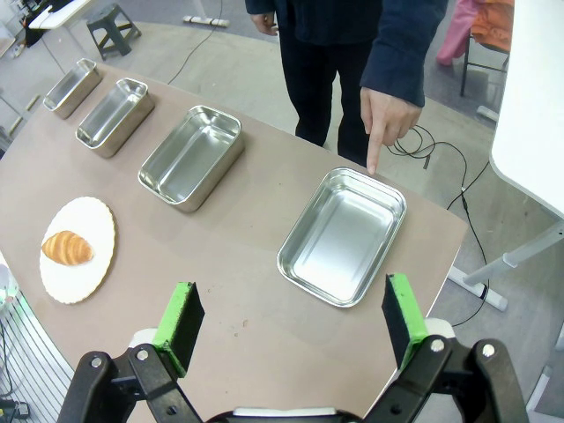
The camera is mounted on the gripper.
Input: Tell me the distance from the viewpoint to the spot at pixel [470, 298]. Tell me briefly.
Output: Around 115.9 cm.
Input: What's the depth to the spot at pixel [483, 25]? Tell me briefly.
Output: Looks like 120.8 cm.
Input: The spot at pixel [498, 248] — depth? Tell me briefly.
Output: Somewhere near 121.9 cm.
